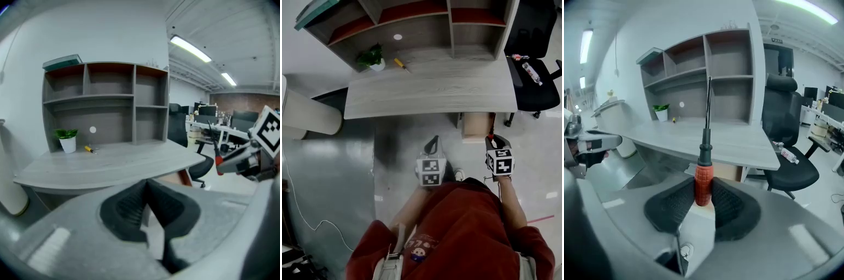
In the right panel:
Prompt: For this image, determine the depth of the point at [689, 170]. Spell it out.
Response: seventy-five centimetres

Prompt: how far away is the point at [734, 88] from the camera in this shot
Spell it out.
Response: forty-nine centimetres

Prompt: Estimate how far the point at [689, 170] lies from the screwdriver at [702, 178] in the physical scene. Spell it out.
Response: seventy-one centimetres

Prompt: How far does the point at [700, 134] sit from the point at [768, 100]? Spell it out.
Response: seventy-five centimetres

